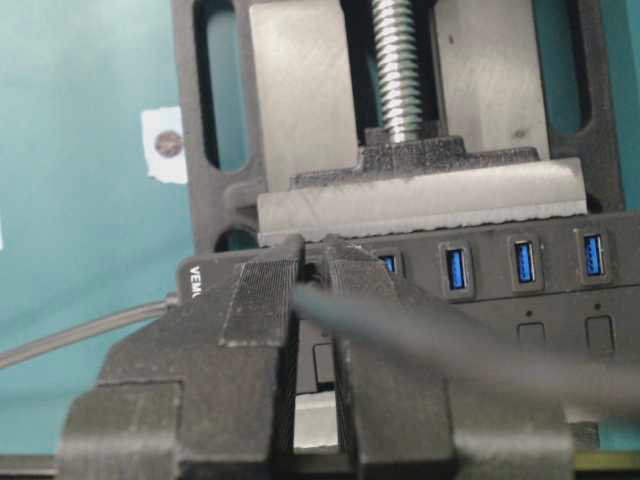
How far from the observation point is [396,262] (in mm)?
196

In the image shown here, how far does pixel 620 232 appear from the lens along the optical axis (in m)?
0.20

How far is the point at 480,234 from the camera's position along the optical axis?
0.644ft

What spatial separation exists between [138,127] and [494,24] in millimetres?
138

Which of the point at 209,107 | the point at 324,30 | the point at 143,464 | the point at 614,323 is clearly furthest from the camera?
the point at 209,107

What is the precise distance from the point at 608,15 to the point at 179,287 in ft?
0.63

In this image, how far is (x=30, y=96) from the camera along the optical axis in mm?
256

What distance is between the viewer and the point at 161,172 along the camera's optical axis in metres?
0.25

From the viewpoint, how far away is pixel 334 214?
7.84 inches

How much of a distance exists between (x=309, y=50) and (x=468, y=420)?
0.17m

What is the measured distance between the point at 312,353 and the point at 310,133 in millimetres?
76

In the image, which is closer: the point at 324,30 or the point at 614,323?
the point at 614,323

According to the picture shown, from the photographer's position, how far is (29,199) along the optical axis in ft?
0.84

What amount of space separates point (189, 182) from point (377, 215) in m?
0.08

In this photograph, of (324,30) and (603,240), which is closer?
(603,240)

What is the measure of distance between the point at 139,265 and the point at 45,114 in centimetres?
7.1

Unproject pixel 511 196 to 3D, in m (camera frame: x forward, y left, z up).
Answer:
(0.197, -0.059, 0.015)

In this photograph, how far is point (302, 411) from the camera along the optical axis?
0.20m

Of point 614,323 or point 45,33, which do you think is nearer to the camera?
point 614,323

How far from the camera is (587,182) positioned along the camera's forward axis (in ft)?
0.78

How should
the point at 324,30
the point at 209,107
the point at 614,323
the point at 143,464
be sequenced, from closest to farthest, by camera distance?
the point at 143,464
the point at 614,323
the point at 324,30
the point at 209,107

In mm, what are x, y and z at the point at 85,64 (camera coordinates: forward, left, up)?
(256, 91, 72)

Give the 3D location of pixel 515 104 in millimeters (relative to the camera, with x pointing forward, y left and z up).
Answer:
(222, -68, 49)
